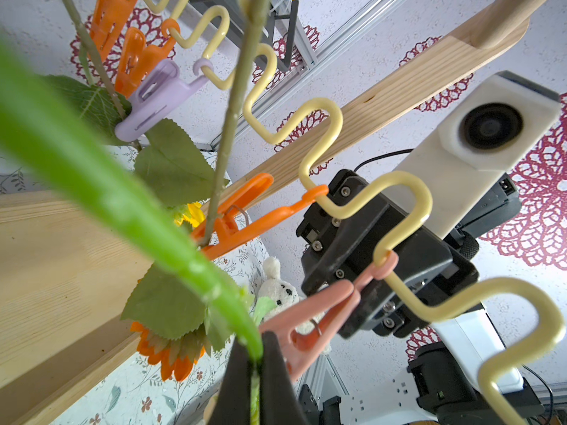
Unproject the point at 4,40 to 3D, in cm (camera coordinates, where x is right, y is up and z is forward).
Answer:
(-34.8, 20.2, 26.0)

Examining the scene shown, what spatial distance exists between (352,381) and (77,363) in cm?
87.5

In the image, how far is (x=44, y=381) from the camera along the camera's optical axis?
24.8 cm

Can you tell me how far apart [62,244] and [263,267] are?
473 mm

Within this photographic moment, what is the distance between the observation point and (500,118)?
116 mm

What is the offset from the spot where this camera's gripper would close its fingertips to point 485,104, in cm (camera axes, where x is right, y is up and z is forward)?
(10.0, 9.6, 2.2)

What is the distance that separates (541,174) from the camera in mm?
609

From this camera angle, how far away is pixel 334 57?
0.701 metres

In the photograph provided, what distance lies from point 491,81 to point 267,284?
2.026 ft

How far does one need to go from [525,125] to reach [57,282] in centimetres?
46.4

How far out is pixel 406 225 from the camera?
98 mm

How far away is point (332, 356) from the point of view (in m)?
0.888

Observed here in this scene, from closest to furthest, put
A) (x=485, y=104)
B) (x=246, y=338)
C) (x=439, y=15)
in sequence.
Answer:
(x=246, y=338) → (x=485, y=104) → (x=439, y=15)

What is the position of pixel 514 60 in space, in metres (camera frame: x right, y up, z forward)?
(0.522, 0.325, 0.595)

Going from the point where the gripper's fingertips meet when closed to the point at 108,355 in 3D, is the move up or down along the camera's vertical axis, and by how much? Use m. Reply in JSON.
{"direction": "down", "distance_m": 0.128}

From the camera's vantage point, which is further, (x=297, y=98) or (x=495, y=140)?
(x=297, y=98)

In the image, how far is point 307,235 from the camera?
0.202m

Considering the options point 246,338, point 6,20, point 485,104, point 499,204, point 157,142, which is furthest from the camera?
point 6,20

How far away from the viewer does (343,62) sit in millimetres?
705

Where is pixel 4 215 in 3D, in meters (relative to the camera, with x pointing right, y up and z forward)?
(-0.342, -0.003, 0.258)

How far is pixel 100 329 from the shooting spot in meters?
0.316

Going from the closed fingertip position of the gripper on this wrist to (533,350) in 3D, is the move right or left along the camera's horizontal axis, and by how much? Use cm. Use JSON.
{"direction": "right", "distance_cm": 8.7}

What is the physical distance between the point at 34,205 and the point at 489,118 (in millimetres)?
442

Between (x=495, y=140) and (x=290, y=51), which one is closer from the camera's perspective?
(x=495, y=140)

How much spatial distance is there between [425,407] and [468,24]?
49.2 cm

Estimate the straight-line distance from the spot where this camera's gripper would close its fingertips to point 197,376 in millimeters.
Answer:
418

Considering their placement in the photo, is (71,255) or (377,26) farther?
(377,26)
